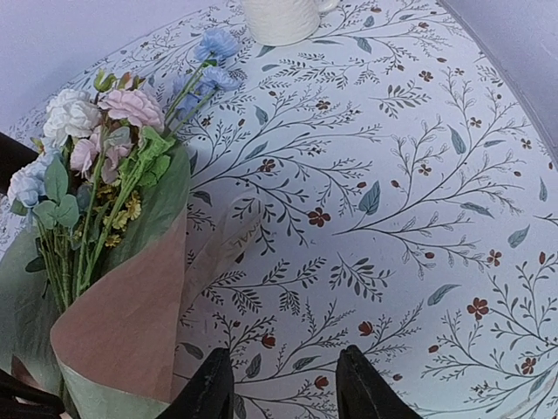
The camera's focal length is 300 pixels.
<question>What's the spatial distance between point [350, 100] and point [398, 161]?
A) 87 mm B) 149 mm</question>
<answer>A</answer>
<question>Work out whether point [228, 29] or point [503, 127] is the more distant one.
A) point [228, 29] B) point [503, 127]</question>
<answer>A</answer>
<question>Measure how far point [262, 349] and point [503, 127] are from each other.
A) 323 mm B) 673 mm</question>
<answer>A</answer>
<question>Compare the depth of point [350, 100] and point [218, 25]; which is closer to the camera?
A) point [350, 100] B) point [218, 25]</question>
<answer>A</answer>
